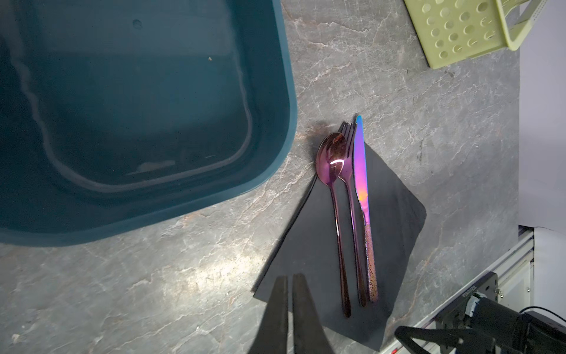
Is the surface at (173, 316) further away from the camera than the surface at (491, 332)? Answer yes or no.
No.

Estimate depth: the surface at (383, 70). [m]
Roughly 0.253 m.

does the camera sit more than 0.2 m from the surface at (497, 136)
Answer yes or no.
Yes.

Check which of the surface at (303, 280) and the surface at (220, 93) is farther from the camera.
The surface at (220, 93).

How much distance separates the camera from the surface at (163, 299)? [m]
Roughly 0.163 m.

